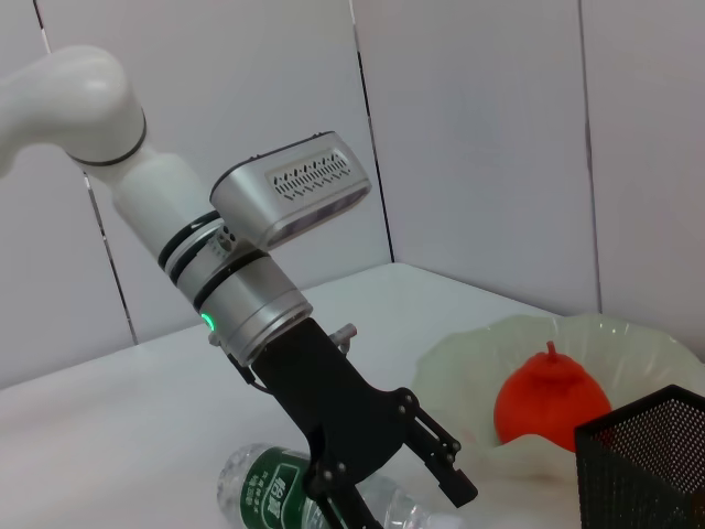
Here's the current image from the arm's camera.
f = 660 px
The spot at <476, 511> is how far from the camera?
Looks like 46.0 cm.
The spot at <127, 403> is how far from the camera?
Looks like 72.2 cm.
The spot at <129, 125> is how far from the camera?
Looks like 39.9 cm.
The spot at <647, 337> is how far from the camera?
Looks like 55.6 cm.
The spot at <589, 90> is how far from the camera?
Looks like 63.9 cm.
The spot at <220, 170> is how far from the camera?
Looks like 90.8 cm.
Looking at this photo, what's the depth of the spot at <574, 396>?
Around 48.7 cm.
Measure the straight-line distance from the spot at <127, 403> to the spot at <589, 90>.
Estimated: 57.0 cm.
